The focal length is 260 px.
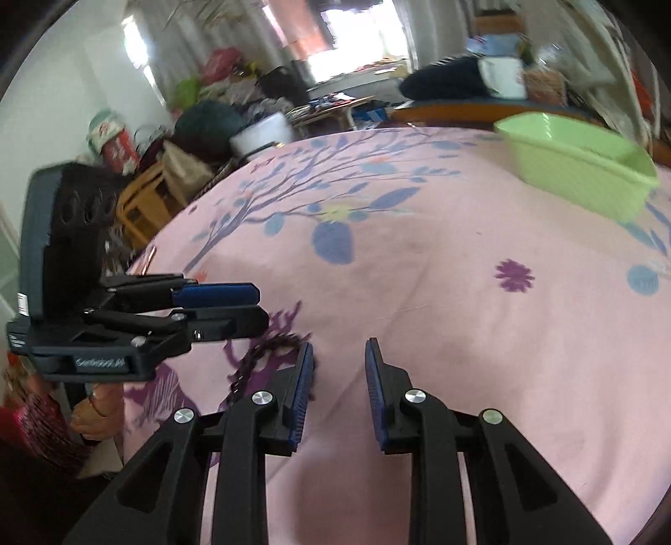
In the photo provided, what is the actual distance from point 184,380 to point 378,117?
2073 millimetres

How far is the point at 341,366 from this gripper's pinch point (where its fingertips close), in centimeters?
0.9

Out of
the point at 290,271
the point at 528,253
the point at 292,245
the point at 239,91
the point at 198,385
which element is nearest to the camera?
the point at 528,253

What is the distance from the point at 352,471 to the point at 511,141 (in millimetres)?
265

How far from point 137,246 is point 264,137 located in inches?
43.73

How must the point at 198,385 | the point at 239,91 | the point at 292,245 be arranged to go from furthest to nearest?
the point at 239,91 → the point at 292,245 → the point at 198,385

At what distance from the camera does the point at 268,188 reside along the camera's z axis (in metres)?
0.390

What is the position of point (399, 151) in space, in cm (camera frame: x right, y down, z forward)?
(8.8, -19.2, 32.5)

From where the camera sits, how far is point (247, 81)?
173.7cm

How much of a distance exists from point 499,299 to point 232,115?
6.126ft

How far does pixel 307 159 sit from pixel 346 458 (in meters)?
0.468

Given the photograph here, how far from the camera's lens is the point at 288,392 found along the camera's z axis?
8.4cm

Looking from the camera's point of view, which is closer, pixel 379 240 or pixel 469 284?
pixel 469 284

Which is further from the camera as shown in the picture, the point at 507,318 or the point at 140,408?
the point at 140,408

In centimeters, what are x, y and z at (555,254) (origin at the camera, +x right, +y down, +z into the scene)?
(14.3, -2.1, 12.4)

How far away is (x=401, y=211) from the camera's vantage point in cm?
21.3

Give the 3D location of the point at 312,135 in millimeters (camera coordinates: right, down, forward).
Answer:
(-197, -1187, 1778)

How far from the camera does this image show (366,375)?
11.5cm

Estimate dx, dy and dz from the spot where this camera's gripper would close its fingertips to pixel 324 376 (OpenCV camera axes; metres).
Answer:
(-0.008, 0.013, 0.005)

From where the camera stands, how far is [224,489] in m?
0.040

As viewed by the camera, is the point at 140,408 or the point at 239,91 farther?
the point at 239,91

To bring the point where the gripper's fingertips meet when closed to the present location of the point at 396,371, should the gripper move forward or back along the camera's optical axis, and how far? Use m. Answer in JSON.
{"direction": "back", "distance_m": 0.034}

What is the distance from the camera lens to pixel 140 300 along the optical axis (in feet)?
0.455

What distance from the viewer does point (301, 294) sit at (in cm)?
18.6

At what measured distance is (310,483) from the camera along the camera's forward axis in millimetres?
95

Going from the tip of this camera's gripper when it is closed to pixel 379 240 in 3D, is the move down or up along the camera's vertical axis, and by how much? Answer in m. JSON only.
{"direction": "up", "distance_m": 0.072}
